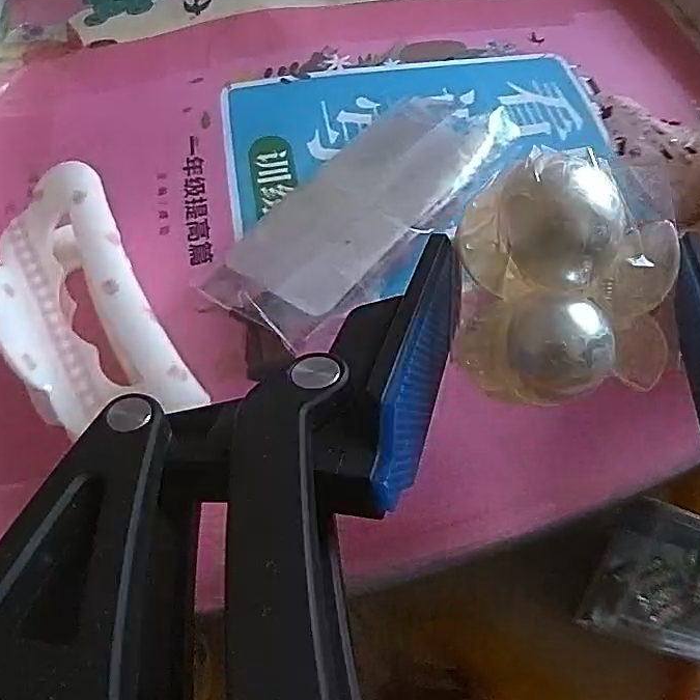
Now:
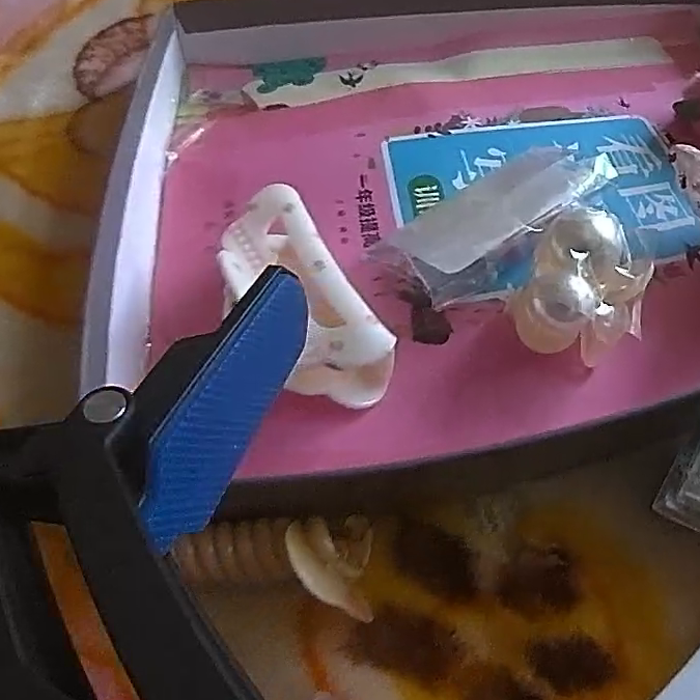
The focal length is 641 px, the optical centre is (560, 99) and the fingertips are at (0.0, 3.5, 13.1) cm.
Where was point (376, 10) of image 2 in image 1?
out of view
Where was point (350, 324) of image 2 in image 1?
[148, 379]
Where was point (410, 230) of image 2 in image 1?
[254, 240]
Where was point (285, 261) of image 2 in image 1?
[69, 280]
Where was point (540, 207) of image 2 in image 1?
[426, 197]
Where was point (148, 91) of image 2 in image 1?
out of view
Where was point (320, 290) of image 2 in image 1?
[112, 325]
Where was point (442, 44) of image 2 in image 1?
out of view
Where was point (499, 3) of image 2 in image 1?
out of view
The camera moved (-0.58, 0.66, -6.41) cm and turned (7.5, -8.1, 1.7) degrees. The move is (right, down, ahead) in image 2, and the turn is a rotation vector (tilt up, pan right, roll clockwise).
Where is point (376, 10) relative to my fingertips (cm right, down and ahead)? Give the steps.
Match in image 1: out of view, so can't triangulate
Depth by eye ≈ 30.4 cm
Right of the camera ≈ -9.0 cm
Down from the camera ≈ -4.3 cm
Offset = (right, down, depth) - fingertips = (-9.0, -4.3, 30.4) - (0.0, 3.5, 13.1) = (-9.0, -7.8, 17.3) cm
If I closed now, would that point be between the fingertips? no
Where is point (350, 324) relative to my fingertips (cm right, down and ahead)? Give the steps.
Match in image 1: (148, 379)
Lens distortion: too large to triangulate
Depth by eye ≈ 16.1 cm
Right of the camera ≈ -5.8 cm
Down from the camera ≈ 6.2 cm
Offset = (right, down, depth) - fingertips = (-5.8, 6.2, 16.1) - (0.0, 3.5, 13.1) = (-5.8, 2.7, 3.0) cm
If I closed now, would that point be between the fingertips? no
